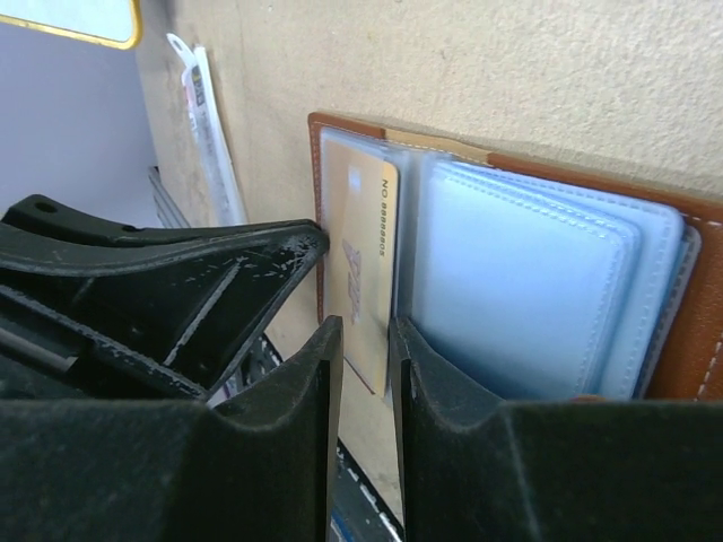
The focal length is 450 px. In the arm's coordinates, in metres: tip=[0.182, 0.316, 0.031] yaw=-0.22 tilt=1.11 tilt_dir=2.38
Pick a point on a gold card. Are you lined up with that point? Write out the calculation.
Gold card: pixel (359, 189)
Where the gripper would land if lowered vertically: (381, 319)
Gap right in the image ≈ -0.014 m
Gap up in the image ≈ 0.042 m
Image right, in the arm's axes = (cos(yaw), sin(yaw)) = (cos(-0.22), sin(-0.22)) = (0.976, -0.218)
Image up, in the arm's axes = (-sin(yaw), cos(yaw)) = (0.218, 0.976)
Move = gap right * image right + gap up * image up = -0.014 * (0.976, -0.218) + 0.042 * (0.218, 0.976) = (-0.005, 0.044) m
New position = tip + move = (0.182, 0.316) + (-0.005, 0.044) = (0.177, 0.360) m
Distance to move = sqrt((-0.005)^2 + 0.044^2) = 0.044 m
Lined up (within 0.02 m)? 0.044 >= 0.02, so no
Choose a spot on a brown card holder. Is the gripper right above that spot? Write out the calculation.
Brown card holder: pixel (689, 373)
Where the gripper would land if lowered vertically: (381, 319)
Gap right in the image ≈ 0.086 m
Gap up in the image ≈ 0.026 m (measured in the arm's xy plane; from this camera angle, the point appears below the landing spot)
Image right, in the arm's axes = (cos(yaw), sin(yaw)) = (cos(-0.22), sin(-0.22)) = (0.976, -0.218)
Image up, in the arm's axes = (-sin(yaw), cos(yaw)) = (0.218, 0.976)
Move = gap right * image right + gap up * image up = 0.086 * (0.976, -0.218) + 0.026 * (0.218, 0.976) = (0.090, 0.007) m
New position = tip + move = (0.182, 0.316) + (0.090, 0.007) = (0.272, 0.323) m
Distance to move = sqrt(0.090^2 + 0.007^2) = 0.090 m
Lined up (within 0.02 m)? 0.090 >= 0.02, so no
